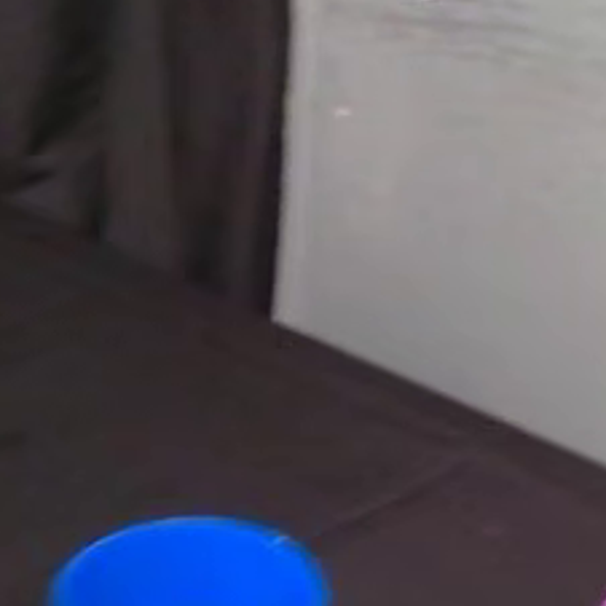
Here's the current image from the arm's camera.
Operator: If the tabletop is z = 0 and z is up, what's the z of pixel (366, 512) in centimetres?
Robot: 0.0 cm
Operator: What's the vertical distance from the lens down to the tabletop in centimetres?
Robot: 23.5 cm
